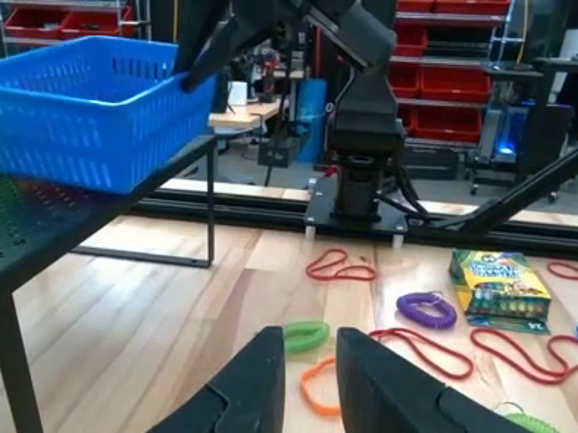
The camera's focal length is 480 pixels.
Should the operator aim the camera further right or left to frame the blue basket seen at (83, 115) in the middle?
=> left
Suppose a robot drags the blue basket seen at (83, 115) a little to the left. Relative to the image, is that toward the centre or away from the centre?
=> away from the centre
